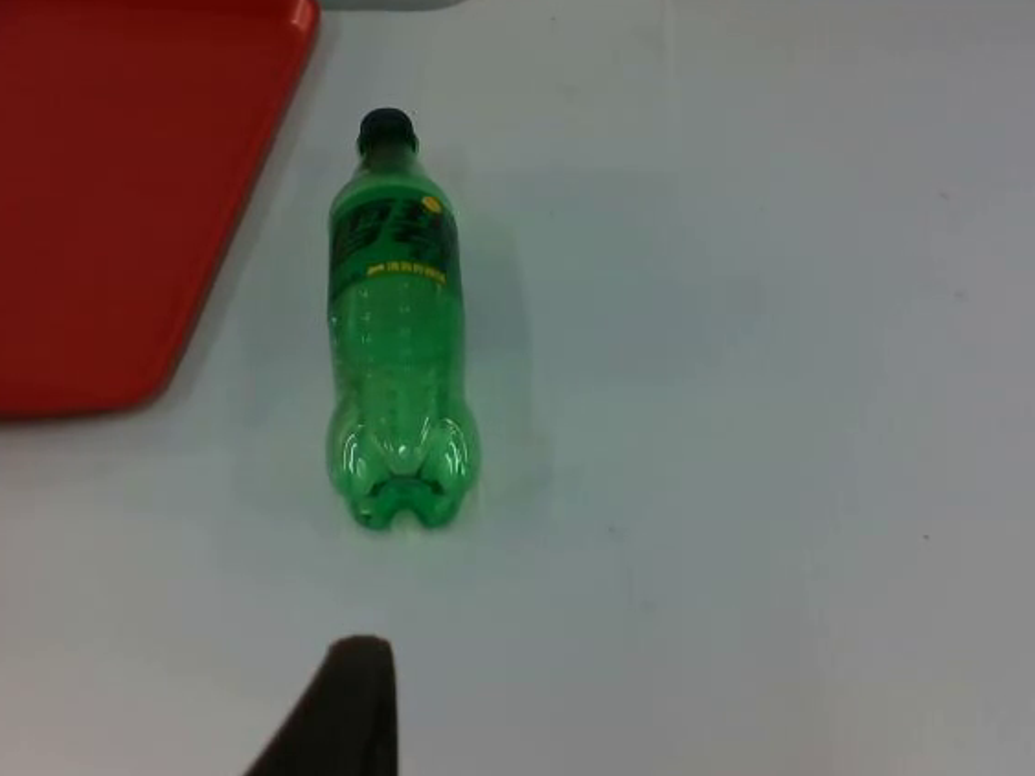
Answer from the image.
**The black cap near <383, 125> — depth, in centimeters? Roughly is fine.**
57 cm.

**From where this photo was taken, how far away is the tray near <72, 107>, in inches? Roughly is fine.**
About 26 in.

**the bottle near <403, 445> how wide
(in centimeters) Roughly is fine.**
Best guess: 6 cm.

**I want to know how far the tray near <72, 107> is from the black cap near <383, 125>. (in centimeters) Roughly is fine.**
About 20 cm.

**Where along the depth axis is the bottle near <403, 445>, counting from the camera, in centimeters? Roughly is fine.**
The depth is 44 cm.

